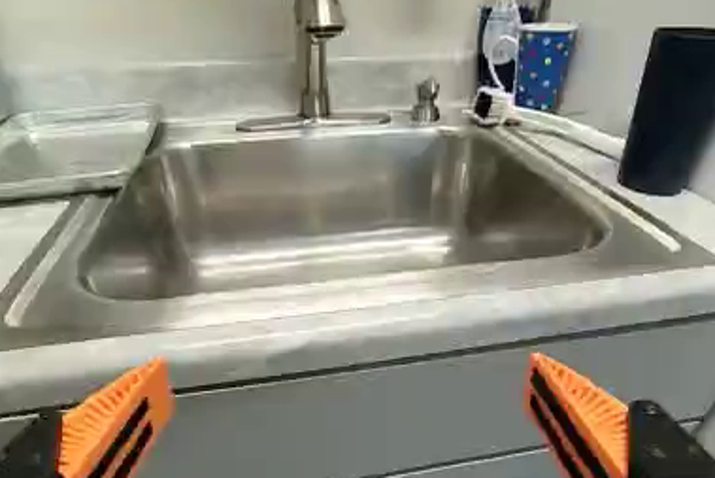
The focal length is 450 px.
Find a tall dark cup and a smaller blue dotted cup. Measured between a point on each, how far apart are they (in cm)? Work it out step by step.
Tall dark cup: at (685, 112), depth ≈ 47.2 cm
Smaller blue dotted cup: at (542, 68), depth ≈ 71.1 cm
Offset across the image ≈ 15.6 cm
Depth offset = 71.1 − 47.2 = 23.9 cm
Total distance = √(offset across the image² + depth offset²) = √(15.6² + 23.9²) = 28.5 cm
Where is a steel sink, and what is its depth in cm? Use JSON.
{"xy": [336, 256], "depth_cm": 78.3}
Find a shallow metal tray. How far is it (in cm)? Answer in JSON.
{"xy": [46, 152], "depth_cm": 67.5}
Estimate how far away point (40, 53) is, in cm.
72.3
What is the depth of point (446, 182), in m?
0.788
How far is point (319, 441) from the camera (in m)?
0.404
